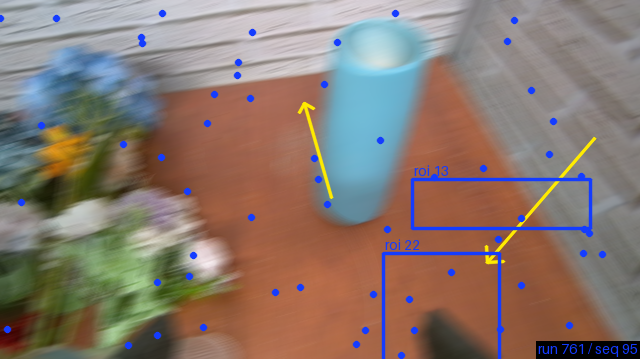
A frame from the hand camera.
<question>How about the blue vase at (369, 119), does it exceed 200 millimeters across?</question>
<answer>nope</answer>
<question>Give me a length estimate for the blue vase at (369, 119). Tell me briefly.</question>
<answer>I'd guess 217 millimeters.</answer>
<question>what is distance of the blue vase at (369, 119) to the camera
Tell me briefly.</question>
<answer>The camera is 203 millimeters from the blue vase at (369, 119).</answer>
